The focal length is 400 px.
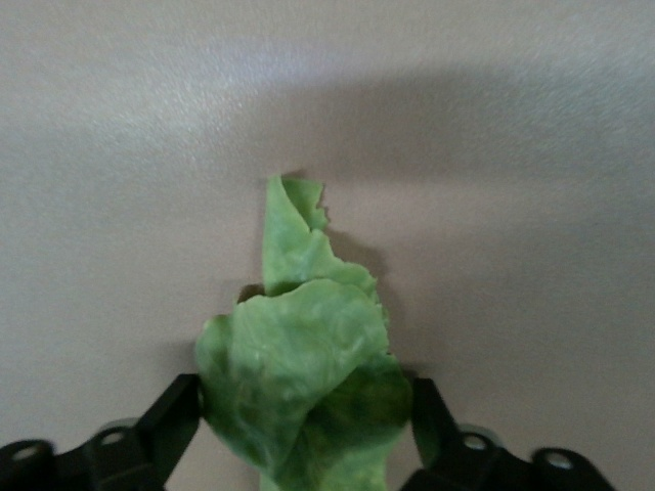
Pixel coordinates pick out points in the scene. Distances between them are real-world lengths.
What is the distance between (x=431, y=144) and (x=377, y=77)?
2.6cm

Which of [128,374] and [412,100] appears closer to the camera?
[412,100]

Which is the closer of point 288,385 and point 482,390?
point 288,385

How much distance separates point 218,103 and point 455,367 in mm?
121

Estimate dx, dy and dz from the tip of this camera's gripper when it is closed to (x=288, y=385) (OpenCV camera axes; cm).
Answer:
(-0.2, -2.2, -4.6)

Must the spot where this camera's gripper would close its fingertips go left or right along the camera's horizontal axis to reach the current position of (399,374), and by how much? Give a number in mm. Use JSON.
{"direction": "right", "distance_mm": 34}

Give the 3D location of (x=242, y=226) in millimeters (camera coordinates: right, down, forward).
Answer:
(-30, -8, 132)

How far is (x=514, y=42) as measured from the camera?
11.3cm

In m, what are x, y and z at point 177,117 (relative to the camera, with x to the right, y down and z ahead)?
(-0.048, -0.041, 0.122)

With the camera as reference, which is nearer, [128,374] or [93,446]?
[93,446]

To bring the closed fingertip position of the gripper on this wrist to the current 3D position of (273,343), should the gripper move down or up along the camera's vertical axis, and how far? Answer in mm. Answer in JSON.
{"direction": "up", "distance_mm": 34}

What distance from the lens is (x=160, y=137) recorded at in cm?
12.4

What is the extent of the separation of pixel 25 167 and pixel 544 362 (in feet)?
0.627

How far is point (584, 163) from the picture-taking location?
0.399 ft

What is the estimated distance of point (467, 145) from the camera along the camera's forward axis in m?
0.122

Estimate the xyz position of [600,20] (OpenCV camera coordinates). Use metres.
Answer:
(0.075, -0.064, 0.110)

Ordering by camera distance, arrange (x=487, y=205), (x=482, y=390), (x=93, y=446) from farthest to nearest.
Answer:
(x=482, y=390) > (x=487, y=205) > (x=93, y=446)

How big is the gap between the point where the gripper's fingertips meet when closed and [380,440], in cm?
4.1

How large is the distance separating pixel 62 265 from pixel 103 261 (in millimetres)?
15

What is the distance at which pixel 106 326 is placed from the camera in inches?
5.74

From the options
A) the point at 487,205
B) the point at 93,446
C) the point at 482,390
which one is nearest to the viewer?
the point at 93,446

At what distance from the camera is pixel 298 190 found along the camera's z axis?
125mm

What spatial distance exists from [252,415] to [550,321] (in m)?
0.106

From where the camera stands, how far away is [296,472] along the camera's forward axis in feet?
0.415

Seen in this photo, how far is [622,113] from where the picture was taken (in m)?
0.117

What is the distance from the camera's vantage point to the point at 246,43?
0.115 meters
